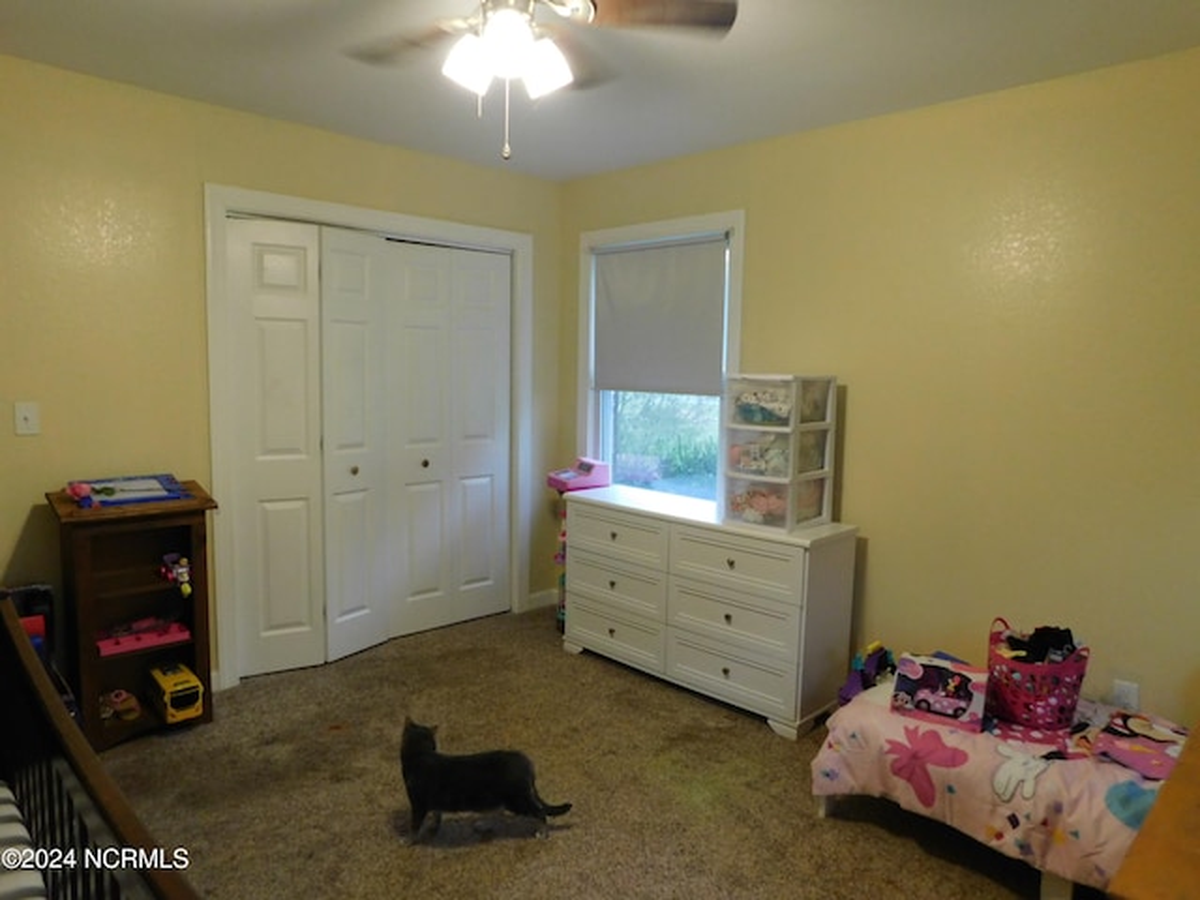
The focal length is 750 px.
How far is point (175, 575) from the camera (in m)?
2.859
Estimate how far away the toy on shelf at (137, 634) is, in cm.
287.7
